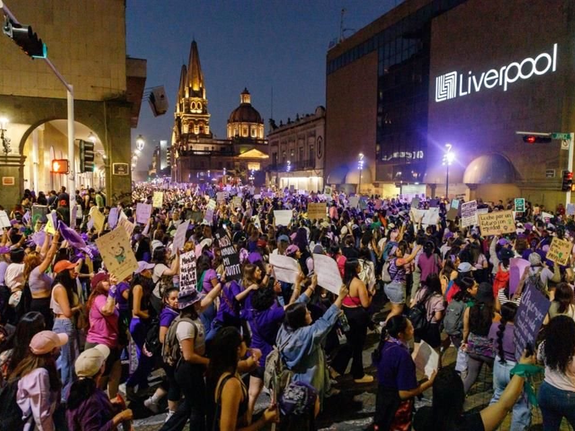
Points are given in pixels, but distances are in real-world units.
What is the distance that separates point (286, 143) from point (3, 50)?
59063mm

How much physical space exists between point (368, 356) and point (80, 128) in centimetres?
2247

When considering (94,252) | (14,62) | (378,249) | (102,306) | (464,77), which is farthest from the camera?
(464,77)

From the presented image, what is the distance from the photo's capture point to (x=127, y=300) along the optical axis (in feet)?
20.3

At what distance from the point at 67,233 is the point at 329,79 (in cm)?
5812

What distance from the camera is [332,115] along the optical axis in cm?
6041

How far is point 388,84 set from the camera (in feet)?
159

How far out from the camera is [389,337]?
4.23 m

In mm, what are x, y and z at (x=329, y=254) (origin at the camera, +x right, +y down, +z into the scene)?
(796, 739, 8852)

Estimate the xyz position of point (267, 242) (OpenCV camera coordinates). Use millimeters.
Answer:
(-442, 604, 10531)

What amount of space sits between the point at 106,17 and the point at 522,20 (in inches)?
1011

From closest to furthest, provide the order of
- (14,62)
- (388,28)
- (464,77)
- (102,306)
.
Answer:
(102,306), (14,62), (464,77), (388,28)

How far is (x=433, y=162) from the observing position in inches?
1596

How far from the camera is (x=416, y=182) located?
4223 centimetres

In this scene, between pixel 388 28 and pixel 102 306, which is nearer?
pixel 102 306

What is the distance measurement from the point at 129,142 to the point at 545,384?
66.8 feet

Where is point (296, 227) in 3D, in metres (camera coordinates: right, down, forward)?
(0.24, 0.35, 12.90)

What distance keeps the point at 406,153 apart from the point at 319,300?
4001 centimetres

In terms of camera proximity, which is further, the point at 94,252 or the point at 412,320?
the point at 94,252

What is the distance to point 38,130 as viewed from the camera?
2382 cm

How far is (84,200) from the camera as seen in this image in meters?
19.5

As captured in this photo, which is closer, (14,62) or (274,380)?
(274,380)

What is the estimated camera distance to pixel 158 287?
21.2 feet
